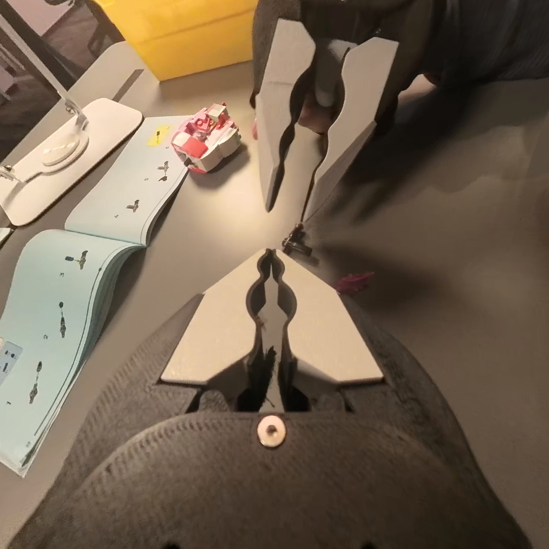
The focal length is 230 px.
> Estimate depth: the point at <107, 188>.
approx. 280 millimeters
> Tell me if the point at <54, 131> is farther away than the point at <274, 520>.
yes
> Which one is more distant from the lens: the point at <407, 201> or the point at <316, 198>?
the point at <407, 201>
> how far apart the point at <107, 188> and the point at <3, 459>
approx. 266 millimeters
